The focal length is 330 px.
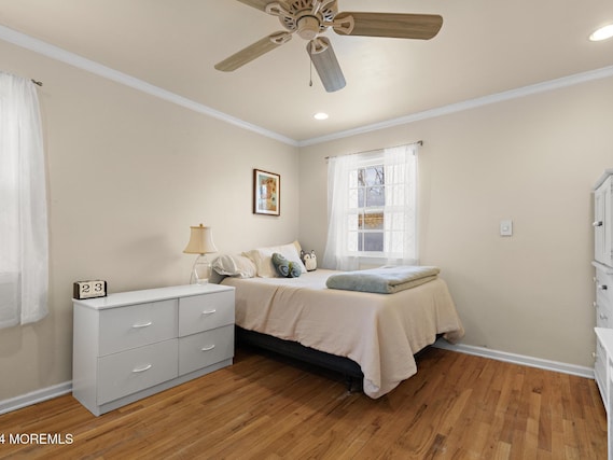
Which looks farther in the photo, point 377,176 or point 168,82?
point 377,176

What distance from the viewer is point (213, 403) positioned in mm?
2219

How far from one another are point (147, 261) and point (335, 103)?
7.50ft

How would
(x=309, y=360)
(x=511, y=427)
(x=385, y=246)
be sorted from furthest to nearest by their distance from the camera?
(x=385, y=246), (x=309, y=360), (x=511, y=427)

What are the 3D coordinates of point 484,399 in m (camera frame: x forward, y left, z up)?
(2.26, -1.24, -1.17)

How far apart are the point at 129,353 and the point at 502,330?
308cm

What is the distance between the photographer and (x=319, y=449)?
68.4 inches

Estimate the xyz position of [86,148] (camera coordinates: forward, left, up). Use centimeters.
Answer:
(250, 166, 62)

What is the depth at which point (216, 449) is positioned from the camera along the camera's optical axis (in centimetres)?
174

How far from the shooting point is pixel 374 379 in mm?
2054

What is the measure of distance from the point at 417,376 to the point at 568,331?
4.31 feet

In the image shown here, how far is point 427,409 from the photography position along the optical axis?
6.96ft

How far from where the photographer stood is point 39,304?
86.8 inches

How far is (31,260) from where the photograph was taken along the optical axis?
2181mm

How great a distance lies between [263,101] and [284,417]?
271 cm

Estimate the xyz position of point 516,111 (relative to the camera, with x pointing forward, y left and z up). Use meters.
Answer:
(2.92, -1.89, 1.07)

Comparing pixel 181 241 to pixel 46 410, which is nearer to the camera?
pixel 46 410

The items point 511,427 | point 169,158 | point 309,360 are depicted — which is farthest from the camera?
point 169,158

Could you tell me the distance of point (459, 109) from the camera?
3.22 m

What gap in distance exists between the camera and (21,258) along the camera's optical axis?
2.14 m

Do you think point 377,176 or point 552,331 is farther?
point 377,176

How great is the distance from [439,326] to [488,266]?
79cm

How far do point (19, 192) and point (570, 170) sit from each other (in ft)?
13.4
